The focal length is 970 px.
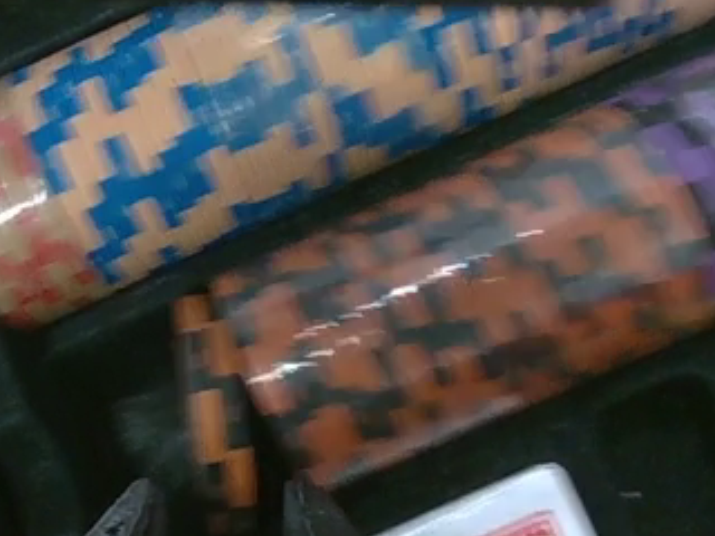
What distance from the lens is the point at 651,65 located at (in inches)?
6.54

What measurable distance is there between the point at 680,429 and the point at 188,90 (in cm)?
10.2

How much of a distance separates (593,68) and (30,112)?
8.9cm

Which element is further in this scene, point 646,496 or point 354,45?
point 646,496

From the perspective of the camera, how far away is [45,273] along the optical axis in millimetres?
146

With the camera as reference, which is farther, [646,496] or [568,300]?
[646,496]

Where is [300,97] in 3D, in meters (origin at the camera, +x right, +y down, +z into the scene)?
(-0.009, -0.025, 0.146)

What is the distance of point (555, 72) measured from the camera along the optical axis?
15.9 centimetres

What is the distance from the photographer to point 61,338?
6.22 inches

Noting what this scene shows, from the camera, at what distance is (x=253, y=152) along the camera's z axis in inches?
5.80

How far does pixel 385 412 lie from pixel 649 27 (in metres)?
0.074

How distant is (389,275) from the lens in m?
0.141

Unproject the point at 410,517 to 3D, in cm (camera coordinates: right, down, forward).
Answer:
(0.8, 4.0, 15.5)

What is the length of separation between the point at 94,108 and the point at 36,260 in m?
0.024

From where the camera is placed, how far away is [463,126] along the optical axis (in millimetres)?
161

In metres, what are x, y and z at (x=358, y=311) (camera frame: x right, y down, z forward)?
(0.000, 0.006, 0.140)

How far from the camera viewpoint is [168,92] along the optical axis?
144mm

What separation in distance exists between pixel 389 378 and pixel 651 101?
2.23 inches

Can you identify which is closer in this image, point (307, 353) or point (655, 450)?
point (307, 353)

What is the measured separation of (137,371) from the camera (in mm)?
165
